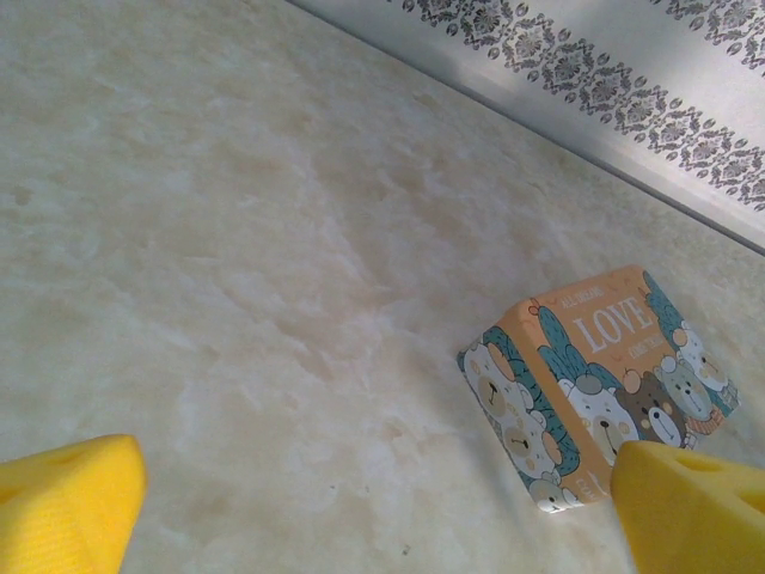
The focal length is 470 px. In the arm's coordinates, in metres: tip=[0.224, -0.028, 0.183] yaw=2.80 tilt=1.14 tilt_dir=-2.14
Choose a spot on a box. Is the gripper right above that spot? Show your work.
Box: at (593, 365)
Spot straight below the gripper: (219, 559)
Gap right in the image ~ 0.198 m
Gap up in the image ~ 0.111 m
Image right, in the arm's axes = (cos(yaw), sin(yaw)) = (cos(2.80), sin(2.80)) = (-0.942, 0.335)
Image up, in the arm's axes = (-sin(yaw), cos(yaw)) = (-0.335, -0.942)
Move = gap right * image right + gap up * image up = 0.198 * (-0.942, 0.335) + 0.111 * (-0.335, -0.942) = (-0.224, -0.038) m
Goal = tip + move = (0.224, -0.028) + (-0.224, -0.038) = (0.000, -0.066) m
Length of the move = sqrt((-0.224)**2 + (-0.038)**2) = 0.227 m
Lined up (within 0.02 m)? 0.227 >= 0.02, so no
